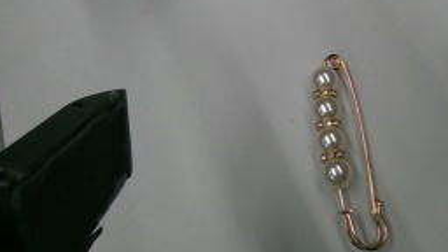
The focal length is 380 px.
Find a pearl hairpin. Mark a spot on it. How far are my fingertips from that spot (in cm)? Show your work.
Where the fingertips would meet: pixel (302, 95), depth: about 11.2 cm
Pearl hairpin: pixel (333, 140), depth: about 15.0 cm
Ahead = object depth - fingertip depth = 15.0 - 11.2 = 3.8 cm
Right of the fingertips: about 1.5 cm
Down from the fingertips: about 2.0 cm
Straight-line distance = sqrt(ahead^2 + right^2 + down^2) = sqrt(3.8^2 + 1.5^2 + 2.0^2) = 4.5 cm
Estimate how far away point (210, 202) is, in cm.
14.8
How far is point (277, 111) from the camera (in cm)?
15.9
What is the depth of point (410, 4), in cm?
17.2
